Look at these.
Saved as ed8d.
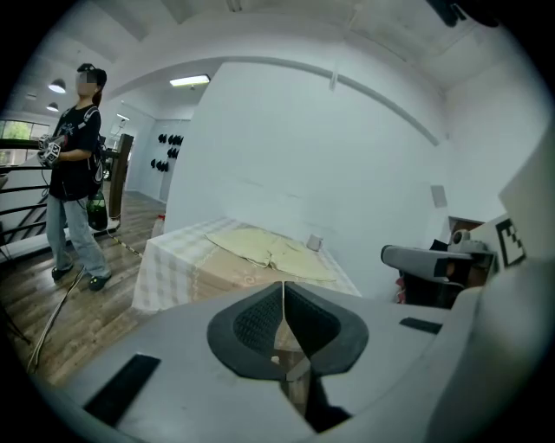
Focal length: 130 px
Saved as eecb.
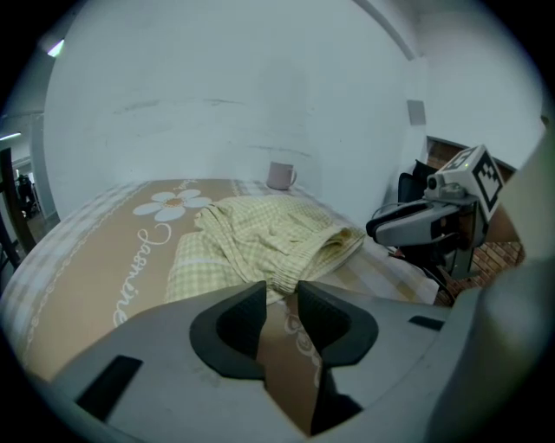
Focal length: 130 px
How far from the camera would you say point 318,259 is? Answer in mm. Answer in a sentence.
The image puts point 318,259 at a depth of 148 mm.
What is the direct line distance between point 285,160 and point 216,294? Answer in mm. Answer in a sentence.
Going straight from point 285,160 to point 216,294 covers 557 mm.
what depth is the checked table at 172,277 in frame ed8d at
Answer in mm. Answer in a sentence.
Along the camera's viewing axis, the checked table at 172,277 in frame ed8d is 338 mm out.
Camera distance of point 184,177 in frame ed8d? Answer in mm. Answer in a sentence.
The range from the camera to point 184,177 in frame ed8d is 891 mm.
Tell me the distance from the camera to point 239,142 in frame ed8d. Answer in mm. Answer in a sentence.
Seen from the camera, point 239,142 in frame ed8d lies at a depth of 842 mm.
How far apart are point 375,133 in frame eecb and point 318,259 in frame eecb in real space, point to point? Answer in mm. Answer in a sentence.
A string stretched from point 375,133 in frame eecb to point 318,259 in frame eecb would measure 943 mm.
